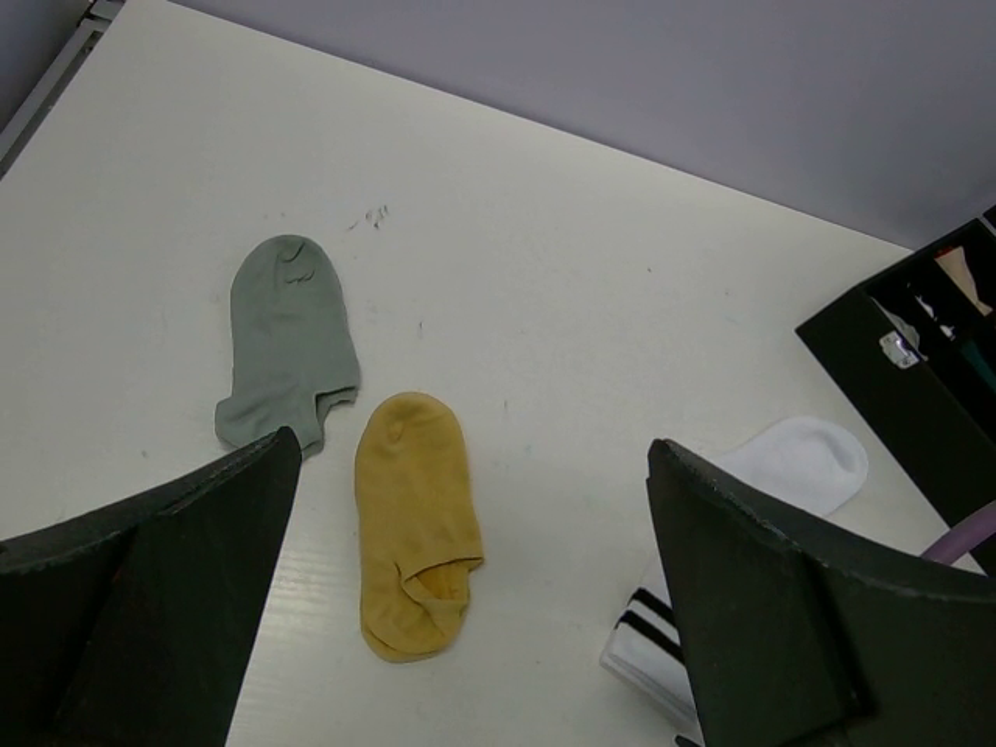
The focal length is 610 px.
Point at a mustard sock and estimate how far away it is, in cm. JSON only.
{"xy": [420, 536], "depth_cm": 37.7}
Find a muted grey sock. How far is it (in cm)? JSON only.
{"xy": [296, 369], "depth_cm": 40.1}
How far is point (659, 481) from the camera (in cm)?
14.2
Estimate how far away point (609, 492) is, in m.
0.44
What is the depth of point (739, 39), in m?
0.51
